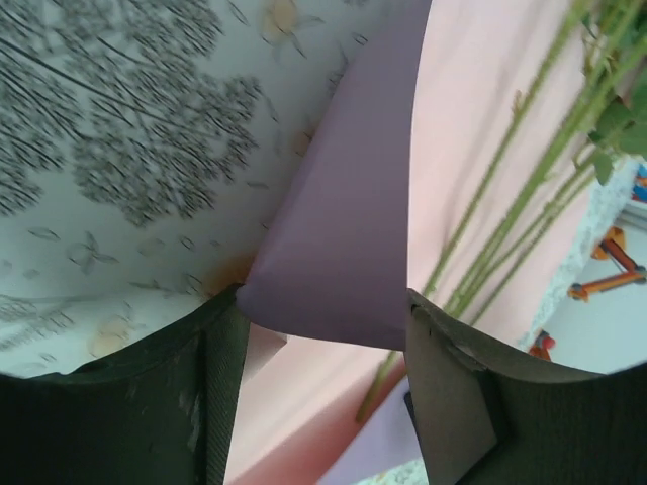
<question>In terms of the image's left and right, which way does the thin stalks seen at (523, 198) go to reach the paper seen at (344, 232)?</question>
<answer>left</answer>
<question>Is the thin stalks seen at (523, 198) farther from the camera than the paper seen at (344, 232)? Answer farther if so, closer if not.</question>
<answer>farther</answer>
